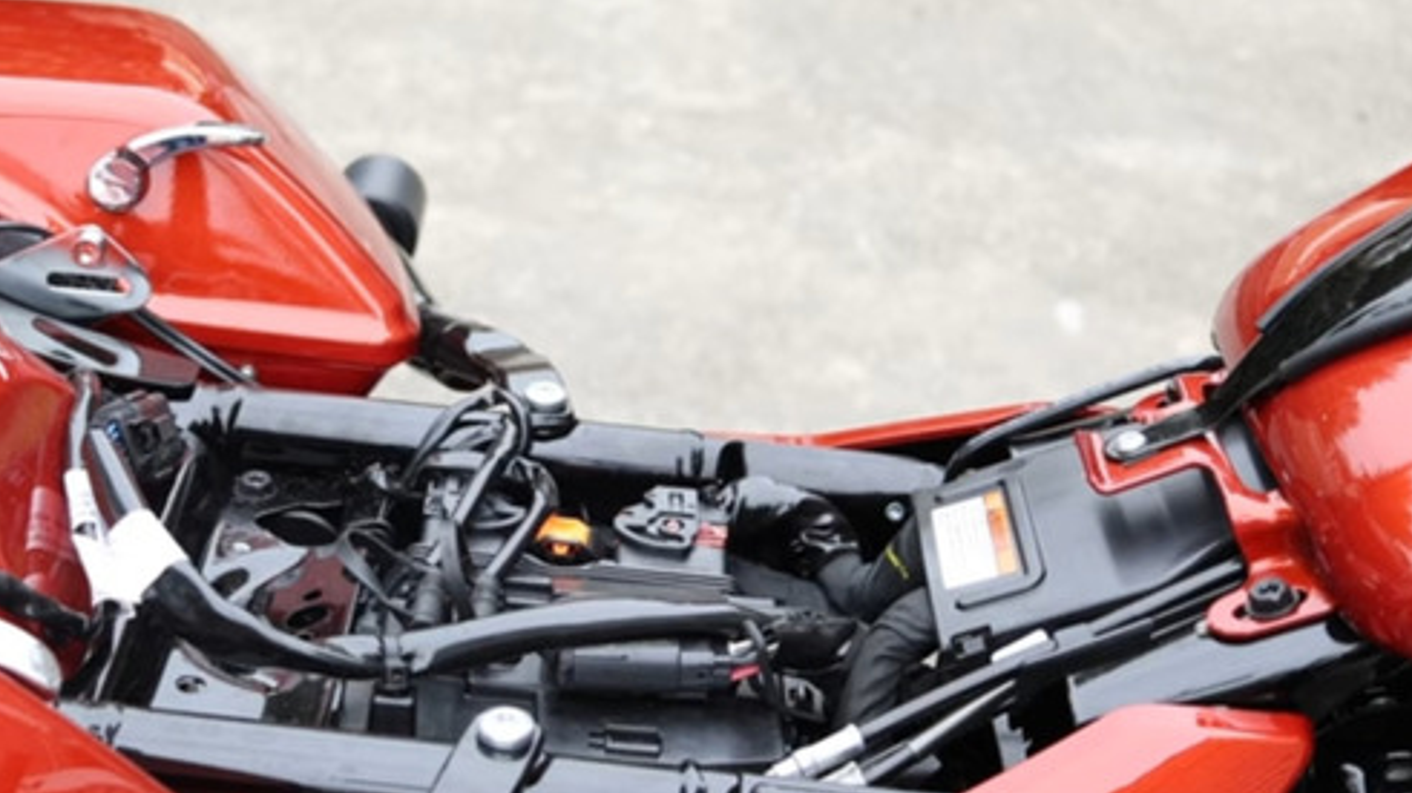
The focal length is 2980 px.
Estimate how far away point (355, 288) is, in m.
1.473
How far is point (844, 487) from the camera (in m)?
1.431
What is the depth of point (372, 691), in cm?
127.7
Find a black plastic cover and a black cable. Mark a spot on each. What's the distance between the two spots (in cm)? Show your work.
Black plastic cover: at (1059, 541), depth ~ 129.3 cm
Black cable: at (1074, 406), depth ~ 141.9 cm
Gap across the image ~ 6.4 cm
Depth gap = 141.9 - 129.3 = 12.6 cm
Straight-line distance = sqrt(gap across the image**2 + depth gap**2) = sqrt(6.4**2 + 12.6**2) = 14.1 cm
